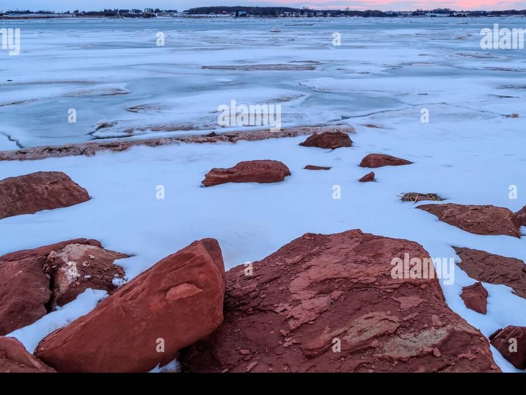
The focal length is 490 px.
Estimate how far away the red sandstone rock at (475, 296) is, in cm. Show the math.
Endpoints: (477, 282), (477, 313)
Physical size: about 18.7 cm
Apparent size = 313 - 282 = 31 px
Depth = focal length * physical size / apparent size = 490 * 18.7 / 31 = 295.6 cm
